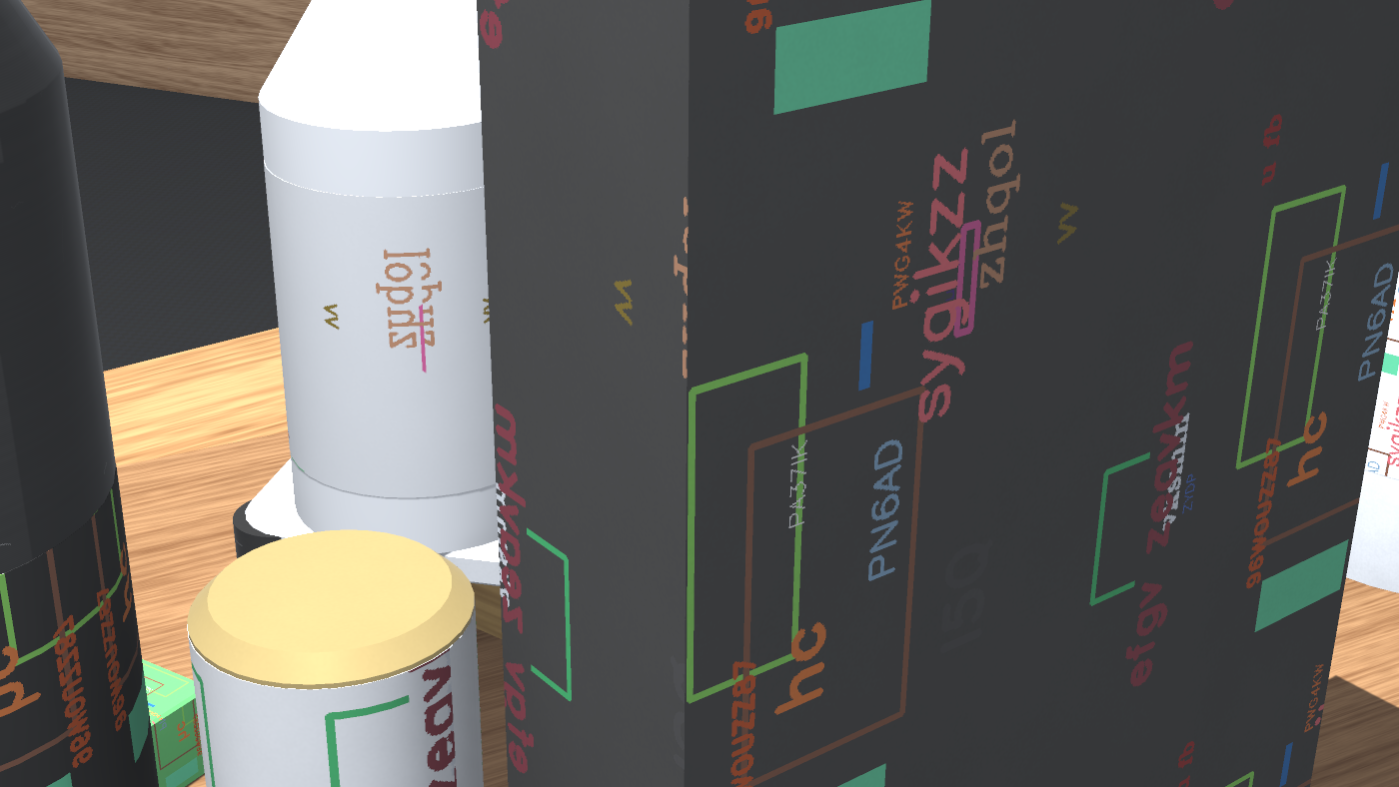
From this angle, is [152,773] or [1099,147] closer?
[1099,147]

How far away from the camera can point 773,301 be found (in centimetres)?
28.8

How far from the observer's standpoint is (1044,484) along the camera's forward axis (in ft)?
1.134

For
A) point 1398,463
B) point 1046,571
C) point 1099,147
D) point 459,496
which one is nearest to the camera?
point 1099,147

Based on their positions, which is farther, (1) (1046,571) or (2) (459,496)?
(2) (459,496)

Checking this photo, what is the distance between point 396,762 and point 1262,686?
0.635 feet

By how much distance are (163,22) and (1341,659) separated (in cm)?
344.6

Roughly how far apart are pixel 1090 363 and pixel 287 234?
18.2cm

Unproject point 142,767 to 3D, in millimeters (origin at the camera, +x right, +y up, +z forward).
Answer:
(-108, -73, 371)

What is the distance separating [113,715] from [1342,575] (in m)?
0.263

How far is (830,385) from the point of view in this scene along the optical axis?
302 millimetres

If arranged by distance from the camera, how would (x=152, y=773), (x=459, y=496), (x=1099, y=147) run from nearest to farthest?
1. (x=1099, y=147)
2. (x=152, y=773)
3. (x=459, y=496)

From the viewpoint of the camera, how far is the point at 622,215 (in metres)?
0.285

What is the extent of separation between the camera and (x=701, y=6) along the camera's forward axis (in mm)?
260

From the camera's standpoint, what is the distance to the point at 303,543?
0.372m

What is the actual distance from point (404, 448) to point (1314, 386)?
19.7 cm

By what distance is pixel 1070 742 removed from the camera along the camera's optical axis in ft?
1.247

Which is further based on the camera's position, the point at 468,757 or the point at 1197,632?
the point at 1197,632

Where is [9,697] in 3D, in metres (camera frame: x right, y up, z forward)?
(-0.119, -0.053, 0.330)

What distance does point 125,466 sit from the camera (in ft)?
2.284

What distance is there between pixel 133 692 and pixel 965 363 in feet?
0.560

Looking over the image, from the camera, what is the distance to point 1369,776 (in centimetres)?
53.1

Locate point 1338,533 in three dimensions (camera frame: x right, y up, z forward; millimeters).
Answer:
(140, -31, 418)
